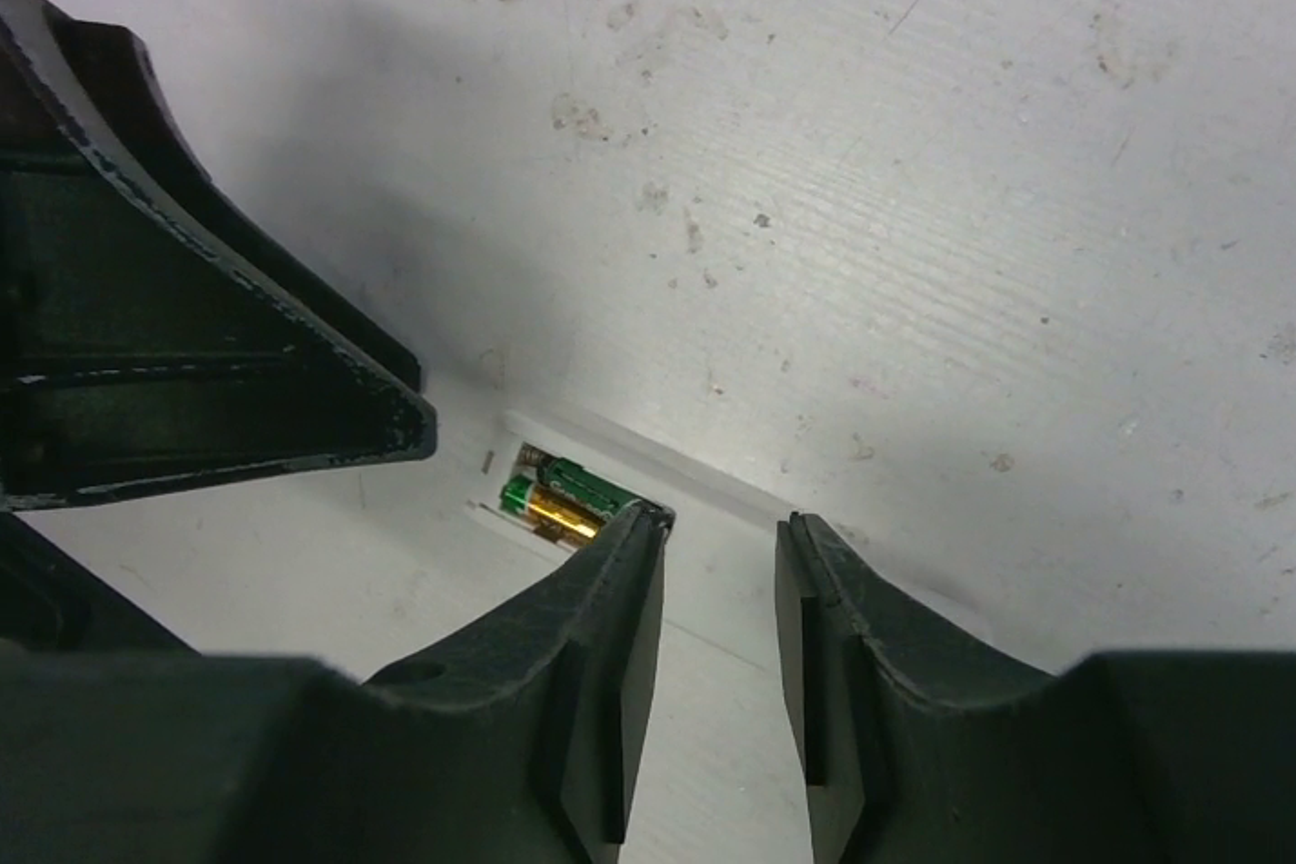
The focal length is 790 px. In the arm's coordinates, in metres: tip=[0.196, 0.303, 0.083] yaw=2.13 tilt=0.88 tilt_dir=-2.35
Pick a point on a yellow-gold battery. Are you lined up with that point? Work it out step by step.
Yellow-gold battery: at (527, 500)
Spot straight below the gripper: (794, 483)
Gap right in the picture ≈ -0.074 m
Gap up in the picture ≈ -0.005 m
Picture right, in the arm's axes = (cos(yaw), sin(yaw)) = (cos(2.13), sin(2.13)) = (-0.531, 0.848)
Picture up, in the arm's axes = (-sin(yaw), cos(yaw)) = (-0.848, -0.531)
Move = gap right × picture right + gap up × picture up = -0.074 × (-0.531, 0.848) + (-0.005) × (-0.848, -0.531) = (0.044, -0.060) m
Target = tip + move = (0.196, 0.303) + (0.044, -0.060) = (0.240, 0.243) m
Length of the move = √(0.044² + (-0.060)²) = 0.074 m
Lined up (within 0.02 m)? 0.074 ≥ 0.02, so no
